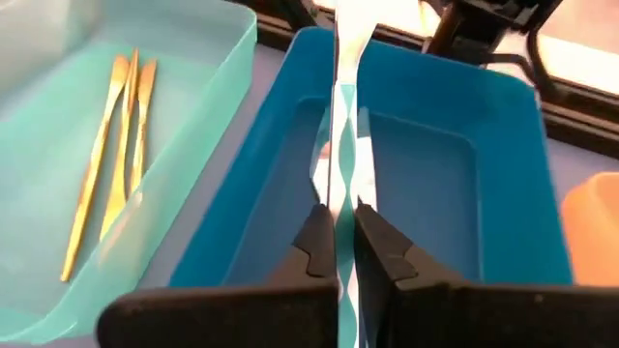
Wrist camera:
Query: Using depth, how far is the blue tray near [522, 126] from the silver utensil near [339, 116]? (Unit: inches)
Result: 7.4 inches
Query: how far away is the silver utensil near [339, 116] from the camera in this shot
(Unit: inches)
Result: 3.9 inches
Query: Judging by depth only, is the blue tray near [522, 126] nearer to the viewer than the spot at pixel [384, 301]?
Result: no
Query: how far away is the spot at pixel [164, 123] from the camera in this shot
(Unit: inches)
Result: 10.3 inches
Query: please estimate depth for the spot at pixel [392, 61]
(Unit: inches)
Result: 9.6 inches
Query: Farther one, the spot at pixel [248, 39] or the spot at pixel [146, 307]?
Result: the spot at pixel [248, 39]
Query: Report the point-to-point distance between the spot at pixel [214, 210] and the spot at pixel [248, 39]. (Unit: inches)
Result: 5.9 inches
Query: Camera-wise, the spot at pixel [214, 210] or the spot at pixel [57, 236], which is closer?
Result: the spot at pixel [214, 210]
